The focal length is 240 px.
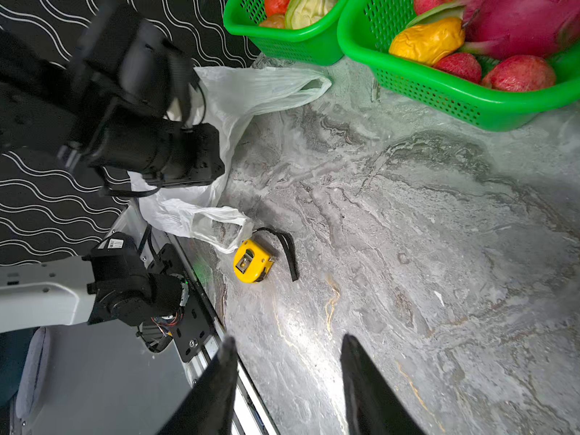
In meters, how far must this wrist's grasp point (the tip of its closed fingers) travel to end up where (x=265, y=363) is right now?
0.276

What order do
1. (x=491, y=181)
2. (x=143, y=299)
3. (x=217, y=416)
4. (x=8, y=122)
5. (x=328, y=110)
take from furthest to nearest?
(x=328, y=110) → (x=143, y=299) → (x=491, y=181) → (x=8, y=122) → (x=217, y=416)

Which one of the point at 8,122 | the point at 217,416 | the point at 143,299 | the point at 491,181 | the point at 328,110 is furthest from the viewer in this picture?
the point at 328,110

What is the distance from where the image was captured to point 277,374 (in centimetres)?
32.3

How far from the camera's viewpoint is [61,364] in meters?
0.533

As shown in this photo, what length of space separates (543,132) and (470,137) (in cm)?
6.3

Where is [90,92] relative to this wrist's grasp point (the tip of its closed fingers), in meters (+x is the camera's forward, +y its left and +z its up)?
(0.078, 0.143, 0.133)

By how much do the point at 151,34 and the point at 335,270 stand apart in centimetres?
29.1

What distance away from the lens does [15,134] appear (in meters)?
0.153

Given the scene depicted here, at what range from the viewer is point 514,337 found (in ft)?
0.756

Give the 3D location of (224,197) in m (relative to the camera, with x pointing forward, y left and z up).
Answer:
(0.454, 0.123, 0.035)

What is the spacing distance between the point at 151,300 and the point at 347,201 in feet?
1.022

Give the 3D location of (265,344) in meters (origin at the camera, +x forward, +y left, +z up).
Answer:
(0.341, 0.034, -0.164)

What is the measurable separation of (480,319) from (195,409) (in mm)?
284

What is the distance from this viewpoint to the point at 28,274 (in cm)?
26.8

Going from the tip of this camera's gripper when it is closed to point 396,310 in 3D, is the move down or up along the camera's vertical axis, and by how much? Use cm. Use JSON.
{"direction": "down", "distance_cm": 5.0}

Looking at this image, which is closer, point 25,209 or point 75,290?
point 75,290

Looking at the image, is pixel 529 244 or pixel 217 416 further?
pixel 529 244

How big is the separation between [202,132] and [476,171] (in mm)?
313

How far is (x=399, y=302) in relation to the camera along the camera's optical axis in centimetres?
28.0

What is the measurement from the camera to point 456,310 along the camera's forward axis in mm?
255

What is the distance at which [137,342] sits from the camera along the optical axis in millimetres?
448

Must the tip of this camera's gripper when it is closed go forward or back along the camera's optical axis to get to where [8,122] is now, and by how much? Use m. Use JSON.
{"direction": "forward", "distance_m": 0.052}

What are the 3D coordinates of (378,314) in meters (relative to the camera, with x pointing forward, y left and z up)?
(0.287, -0.103, -0.106)

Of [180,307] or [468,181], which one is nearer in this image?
[468,181]

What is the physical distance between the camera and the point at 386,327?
28.0 cm

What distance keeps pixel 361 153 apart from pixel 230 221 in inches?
8.63
